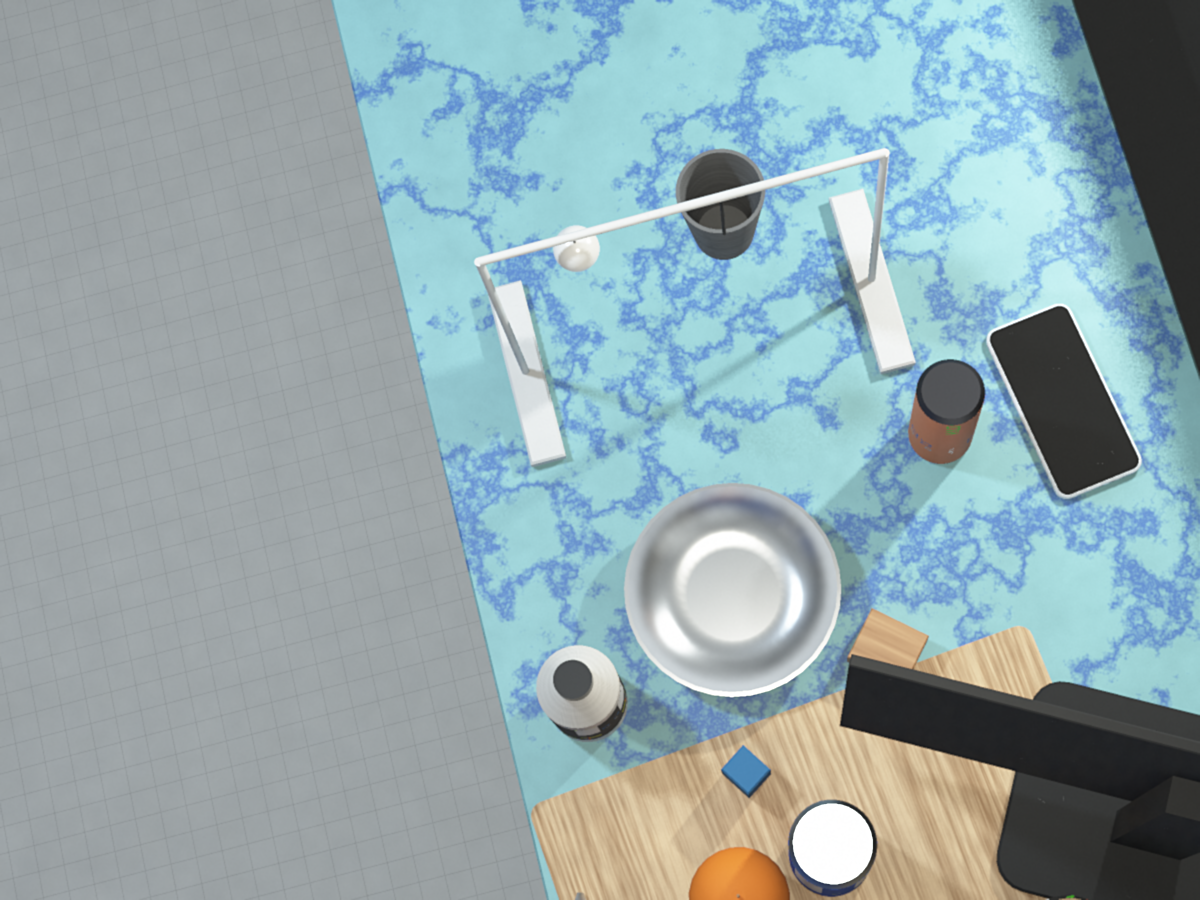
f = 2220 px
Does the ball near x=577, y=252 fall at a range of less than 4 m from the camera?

Yes.

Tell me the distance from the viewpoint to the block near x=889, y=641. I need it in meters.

~1.77 m.

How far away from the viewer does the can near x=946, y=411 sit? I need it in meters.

~1.70 m.

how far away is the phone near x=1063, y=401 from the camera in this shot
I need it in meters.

~1.83 m.

